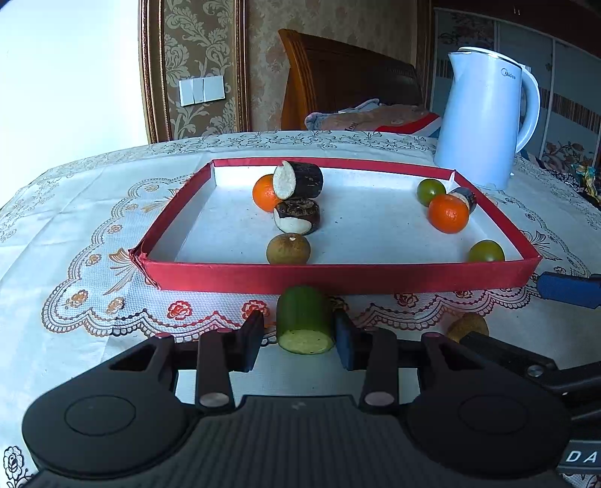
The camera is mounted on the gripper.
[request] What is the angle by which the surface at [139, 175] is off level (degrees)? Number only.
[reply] 0
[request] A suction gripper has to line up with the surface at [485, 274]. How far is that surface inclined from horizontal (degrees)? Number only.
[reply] 81
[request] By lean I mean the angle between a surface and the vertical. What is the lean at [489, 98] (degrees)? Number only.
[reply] 4
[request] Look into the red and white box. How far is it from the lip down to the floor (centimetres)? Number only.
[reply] 3.1
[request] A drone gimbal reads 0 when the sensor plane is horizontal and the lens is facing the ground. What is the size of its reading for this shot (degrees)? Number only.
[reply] 54
